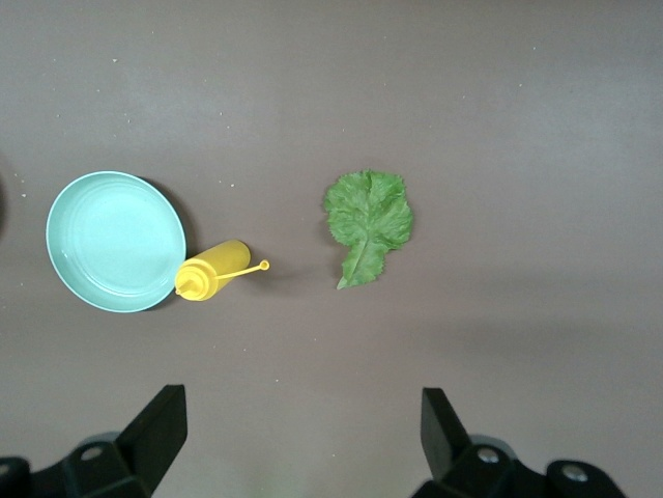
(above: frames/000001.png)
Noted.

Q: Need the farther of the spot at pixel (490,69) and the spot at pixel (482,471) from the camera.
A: spot at pixel (490,69)
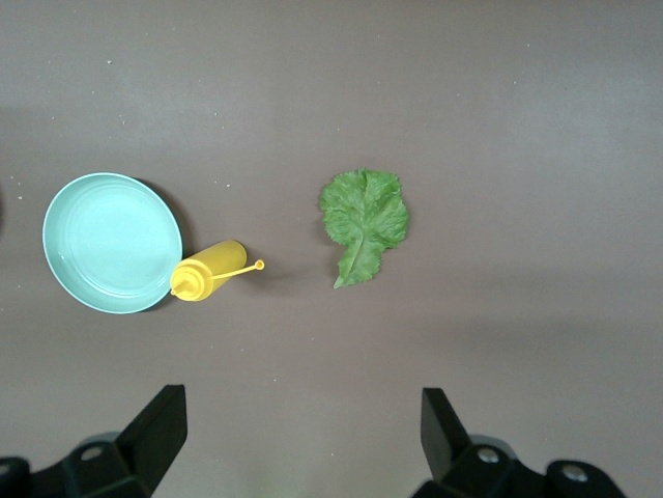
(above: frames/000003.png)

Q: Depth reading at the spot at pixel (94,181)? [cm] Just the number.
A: 54.6
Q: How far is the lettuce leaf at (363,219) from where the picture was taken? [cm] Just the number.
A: 54.0
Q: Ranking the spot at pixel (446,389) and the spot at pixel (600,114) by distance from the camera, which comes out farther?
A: spot at pixel (446,389)
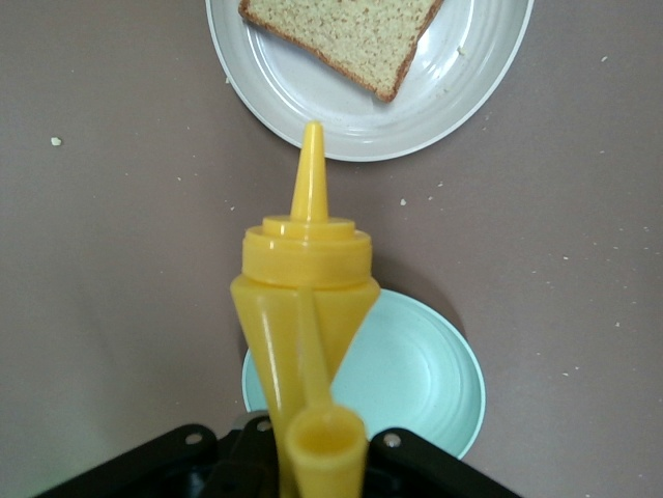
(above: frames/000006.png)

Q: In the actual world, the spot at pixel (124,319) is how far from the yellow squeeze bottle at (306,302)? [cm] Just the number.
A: 31.7
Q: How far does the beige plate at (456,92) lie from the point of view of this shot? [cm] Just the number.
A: 26.1
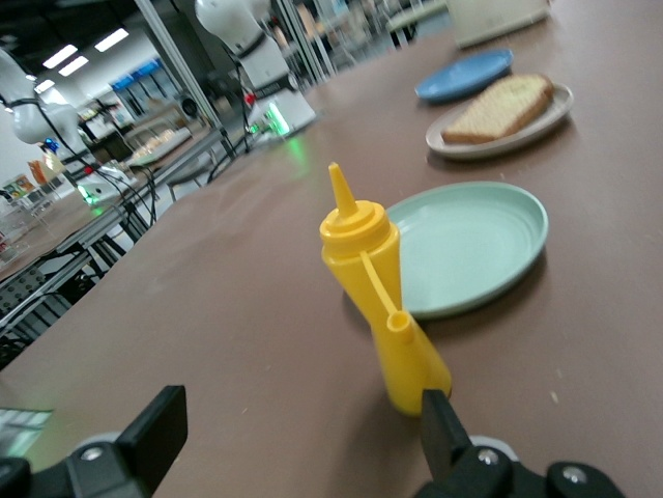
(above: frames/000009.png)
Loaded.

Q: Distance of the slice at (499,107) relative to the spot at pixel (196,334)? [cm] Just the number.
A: 52.0
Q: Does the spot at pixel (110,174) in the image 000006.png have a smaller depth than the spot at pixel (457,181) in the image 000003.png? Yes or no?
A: Yes.
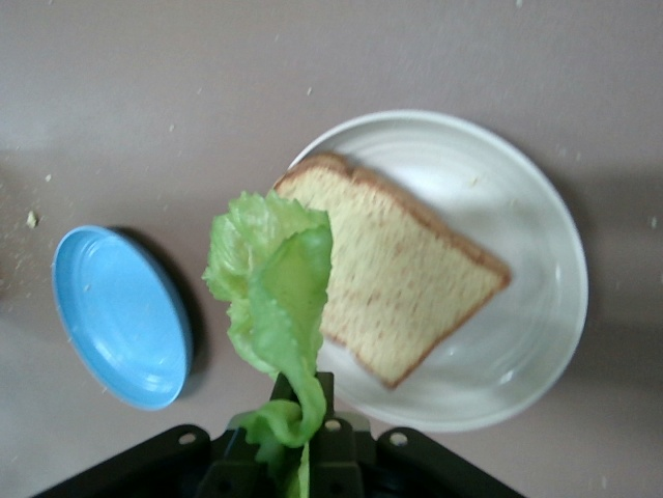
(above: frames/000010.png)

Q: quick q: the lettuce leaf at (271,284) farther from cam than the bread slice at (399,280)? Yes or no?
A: No.
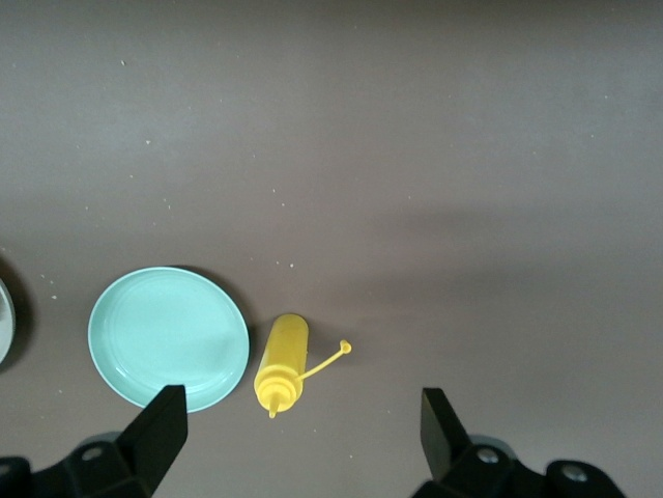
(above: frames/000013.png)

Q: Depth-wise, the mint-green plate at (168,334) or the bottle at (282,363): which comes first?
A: bottle
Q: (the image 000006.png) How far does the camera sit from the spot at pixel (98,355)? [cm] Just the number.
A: 38.5
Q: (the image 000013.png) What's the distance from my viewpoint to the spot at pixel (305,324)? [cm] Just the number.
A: 51.0
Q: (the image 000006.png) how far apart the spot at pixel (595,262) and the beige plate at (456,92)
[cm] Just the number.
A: 16.2
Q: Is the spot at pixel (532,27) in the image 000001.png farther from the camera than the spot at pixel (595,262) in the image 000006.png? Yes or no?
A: Yes.
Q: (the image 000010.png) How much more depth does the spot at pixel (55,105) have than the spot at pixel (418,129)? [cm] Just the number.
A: 17.9
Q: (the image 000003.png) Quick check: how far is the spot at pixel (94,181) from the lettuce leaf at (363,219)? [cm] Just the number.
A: 37.1
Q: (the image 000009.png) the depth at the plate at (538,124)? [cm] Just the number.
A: 53.7
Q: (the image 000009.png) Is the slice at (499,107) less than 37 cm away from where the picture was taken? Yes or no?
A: No.
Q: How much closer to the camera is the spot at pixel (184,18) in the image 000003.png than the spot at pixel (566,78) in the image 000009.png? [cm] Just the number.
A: 12.4
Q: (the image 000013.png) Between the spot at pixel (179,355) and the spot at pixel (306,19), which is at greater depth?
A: spot at pixel (179,355)
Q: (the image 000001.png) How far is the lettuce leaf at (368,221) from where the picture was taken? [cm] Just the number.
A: 53.9
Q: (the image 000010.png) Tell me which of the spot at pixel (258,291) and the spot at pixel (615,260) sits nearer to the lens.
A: spot at pixel (258,291)
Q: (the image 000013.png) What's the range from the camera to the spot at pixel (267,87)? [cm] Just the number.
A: 46.3
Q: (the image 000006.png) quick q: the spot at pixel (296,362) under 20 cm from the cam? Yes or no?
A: Yes.
